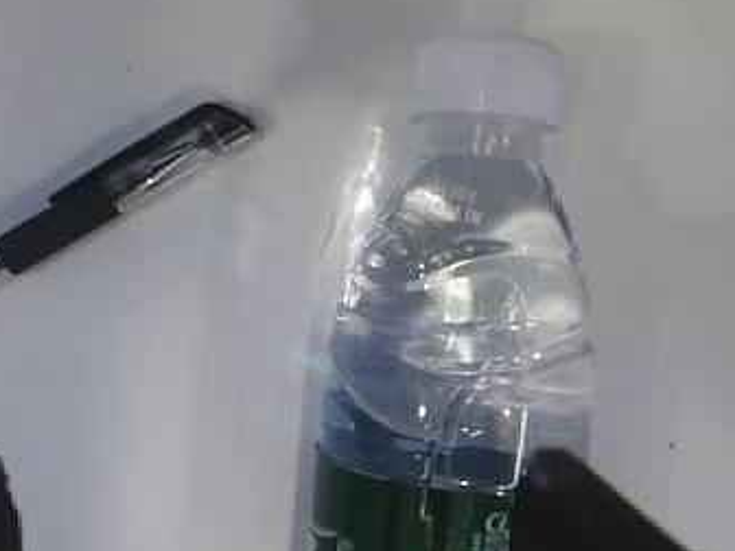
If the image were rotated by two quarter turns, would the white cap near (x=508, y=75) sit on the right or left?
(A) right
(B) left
B
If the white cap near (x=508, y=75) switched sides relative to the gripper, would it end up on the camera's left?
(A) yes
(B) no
A
